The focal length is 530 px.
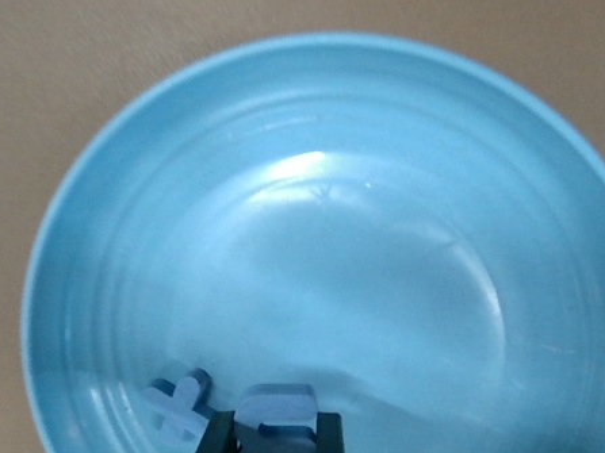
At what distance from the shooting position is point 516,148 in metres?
0.15

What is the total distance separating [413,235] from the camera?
0.17 m

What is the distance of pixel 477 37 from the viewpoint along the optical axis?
16.9 cm

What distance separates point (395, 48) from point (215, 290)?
9.7cm

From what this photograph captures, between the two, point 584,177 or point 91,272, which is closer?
point 584,177

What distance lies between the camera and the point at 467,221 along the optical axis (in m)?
0.17

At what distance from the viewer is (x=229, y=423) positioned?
150 millimetres

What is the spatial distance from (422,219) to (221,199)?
0.220 feet

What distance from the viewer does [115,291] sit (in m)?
0.18

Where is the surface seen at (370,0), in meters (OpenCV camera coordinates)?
(0.022, -0.072, 0.173)

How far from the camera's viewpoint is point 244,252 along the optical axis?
0.592ft

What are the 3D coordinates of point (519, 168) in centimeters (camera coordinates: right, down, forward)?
(6.4, -1.7, 15.6)

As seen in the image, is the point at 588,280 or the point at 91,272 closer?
the point at 588,280

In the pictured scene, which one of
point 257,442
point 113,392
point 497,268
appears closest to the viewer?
point 257,442

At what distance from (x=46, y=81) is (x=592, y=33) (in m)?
0.18

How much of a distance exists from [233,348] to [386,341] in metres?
0.05

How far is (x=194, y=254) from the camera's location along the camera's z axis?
0.597ft

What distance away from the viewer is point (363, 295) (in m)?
0.18

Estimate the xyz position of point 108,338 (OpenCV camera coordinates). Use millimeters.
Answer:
(-69, 40, 185)

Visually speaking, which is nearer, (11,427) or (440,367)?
(440,367)

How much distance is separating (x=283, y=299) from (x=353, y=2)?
0.10 m

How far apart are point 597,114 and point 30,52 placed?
192mm

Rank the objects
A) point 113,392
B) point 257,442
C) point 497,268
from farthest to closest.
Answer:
point 113,392, point 497,268, point 257,442
